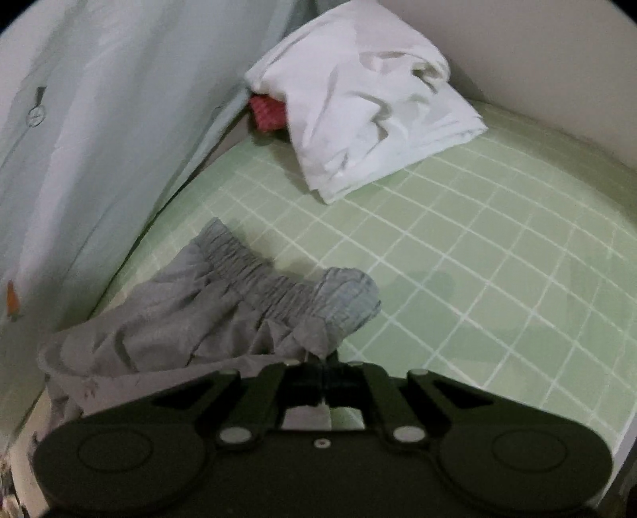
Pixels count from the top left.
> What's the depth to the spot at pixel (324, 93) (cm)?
28.5cm
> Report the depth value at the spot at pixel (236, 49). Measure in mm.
344mm
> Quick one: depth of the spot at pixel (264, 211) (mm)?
366mm
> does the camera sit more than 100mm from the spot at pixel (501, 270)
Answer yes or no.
yes
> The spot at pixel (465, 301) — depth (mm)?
223mm
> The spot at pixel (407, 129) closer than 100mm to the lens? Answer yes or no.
no
